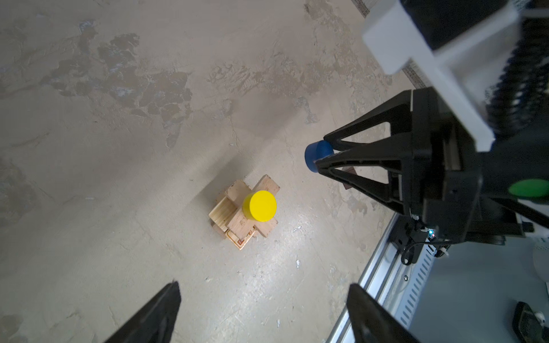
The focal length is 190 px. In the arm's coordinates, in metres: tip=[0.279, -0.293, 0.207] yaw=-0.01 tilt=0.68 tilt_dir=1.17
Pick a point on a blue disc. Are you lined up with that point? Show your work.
Blue disc: at (319, 149)
Where the gripper would land if it went straight down: (224, 228)
Error right in the picture ~ 0.083 m
Error up in the picture ~ 0.081 m
Picture right, in the arm's axes = (cos(yaw), sin(yaw)) = (cos(-0.01), sin(-0.01)) = (1.000, -0.010)
Picture up, in the arm's axes = (-sin(yaw), cos(yaw)) = (0.010, 1.000)
Move = error right * picture right + error up * picture up = 0.083 * (1.000, -0.010) + 0.081 * (0.010, 1.000) = (0.084, 0.080) m
New position = tip + move = (0.279, -0.293) + (0.084, 0.080) = (0.363, -0.213) m
Distance to move = sqrt(0.084**2 + 0.080**2) = 0.116 m
Lined up (within 0.02 m)? 0.116 >= 0.02, so no
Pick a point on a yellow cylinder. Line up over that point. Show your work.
Yellow cylinder: at (260, 201)
Where the gripper would land if it went straight down: (224, 228)
Error right in the picture ~ 0.029 m
Error up in the picture ~ 0.031 m
Picture right, in the arm's axes = (cos(yaw), sin(yaw)) = (cos(-0.01), sin(-0.01)) = (1.000, -0.010)
Picture up, in the arm's axes = (-sin(yaw), cos(yaw)) = (0.010, 1.000)
Move = error right * picture right + error up * picture up = 0.029 * (1.000, -0.010) + 0.031 * (0.010, 1.000) = (0.029, 0.031) m
New position = tip + move = (0.279, -0.293) + (0.029, 0.031) = (0.308, -0.262) m
Distance to move = sqrt(0.029**2 + 0.031**2) = 0.042 m
Lined up to begin with (within 0.02 m)? 0.042 >= 0.02, so no
